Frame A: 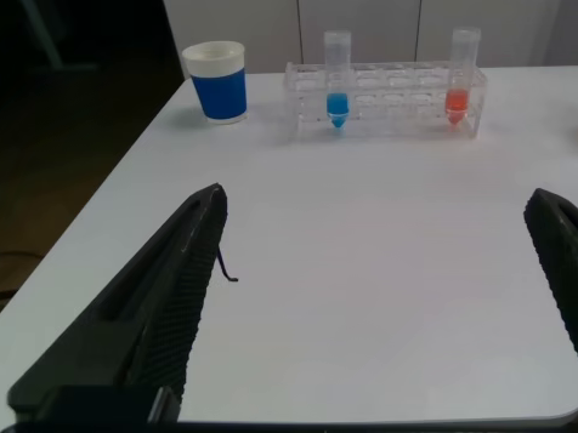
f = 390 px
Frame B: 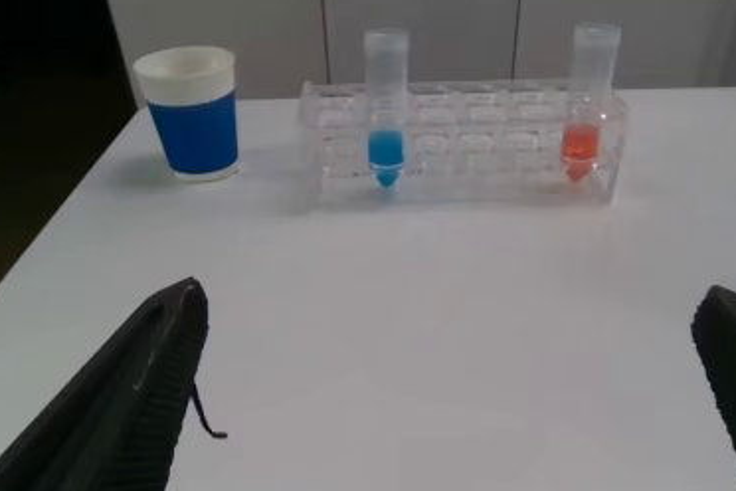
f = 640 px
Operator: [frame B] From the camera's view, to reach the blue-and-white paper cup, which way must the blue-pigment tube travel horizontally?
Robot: left
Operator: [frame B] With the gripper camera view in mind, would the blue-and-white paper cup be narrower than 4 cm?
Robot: nope
